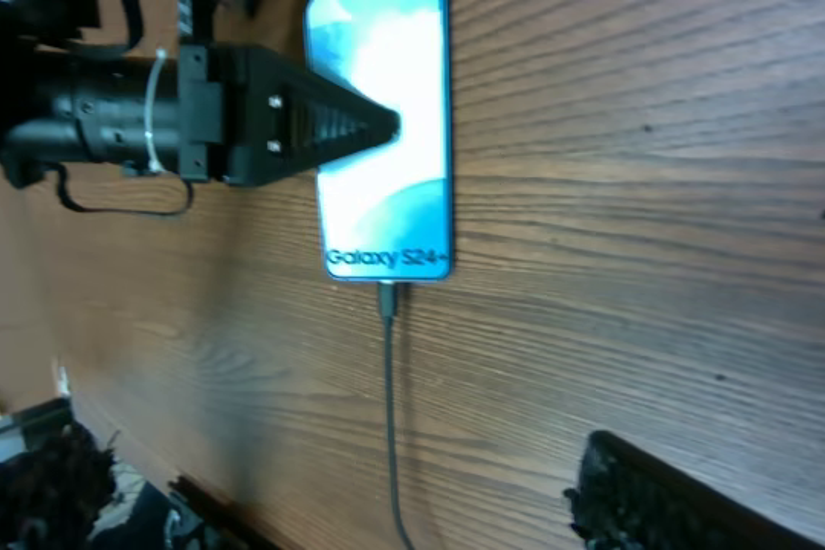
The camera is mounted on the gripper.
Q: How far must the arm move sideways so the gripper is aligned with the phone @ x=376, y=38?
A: right: 0.014 m
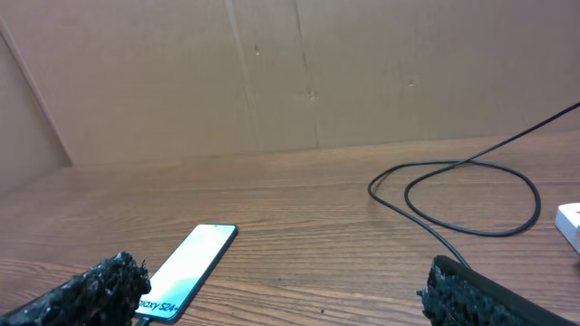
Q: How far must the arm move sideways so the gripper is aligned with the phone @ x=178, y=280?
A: left: 0.135 m
